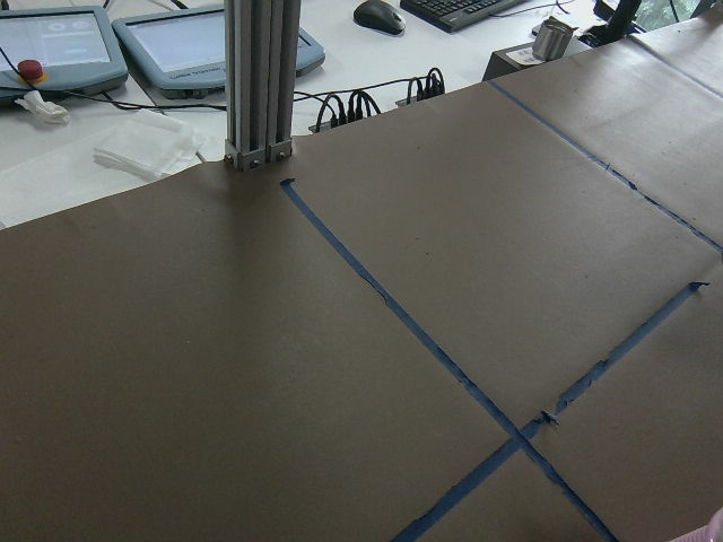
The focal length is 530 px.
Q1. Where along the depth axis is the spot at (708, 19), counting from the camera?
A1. ~1.147 meters.

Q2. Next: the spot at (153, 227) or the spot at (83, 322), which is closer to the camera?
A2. The spot at (83, 322).

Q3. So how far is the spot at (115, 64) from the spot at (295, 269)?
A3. ~0.507 meters.

